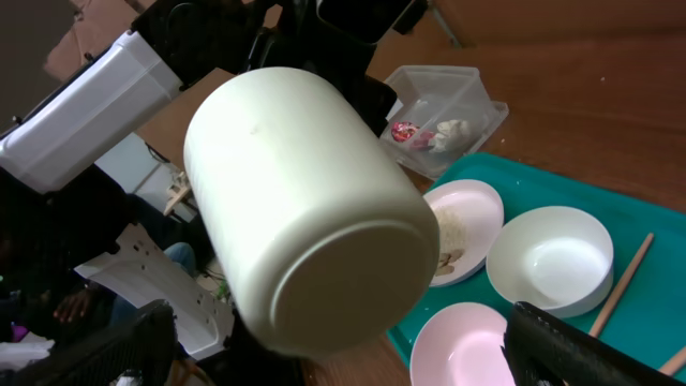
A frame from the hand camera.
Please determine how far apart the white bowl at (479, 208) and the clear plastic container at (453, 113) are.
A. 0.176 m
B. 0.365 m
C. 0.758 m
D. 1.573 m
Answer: A. 0.176 m
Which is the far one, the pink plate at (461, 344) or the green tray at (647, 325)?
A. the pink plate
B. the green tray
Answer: A. the pink plate
